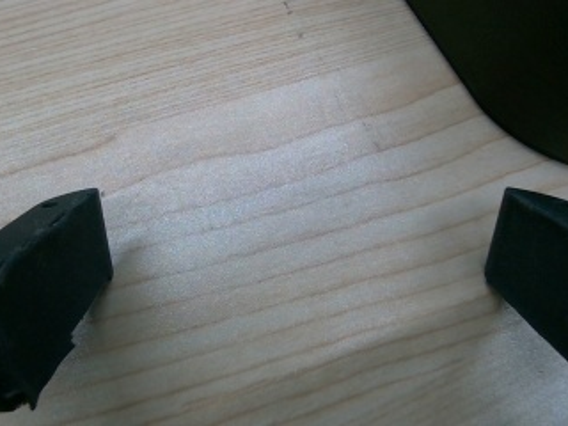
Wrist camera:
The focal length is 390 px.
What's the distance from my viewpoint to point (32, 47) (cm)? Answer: 12.0 centimetres
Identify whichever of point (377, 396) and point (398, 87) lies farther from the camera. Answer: point (398, 87)
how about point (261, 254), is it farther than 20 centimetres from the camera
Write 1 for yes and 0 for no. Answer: 0
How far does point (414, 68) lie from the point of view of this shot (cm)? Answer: 12.3 centimetres
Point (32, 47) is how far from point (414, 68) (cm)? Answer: 12.2 centimetres
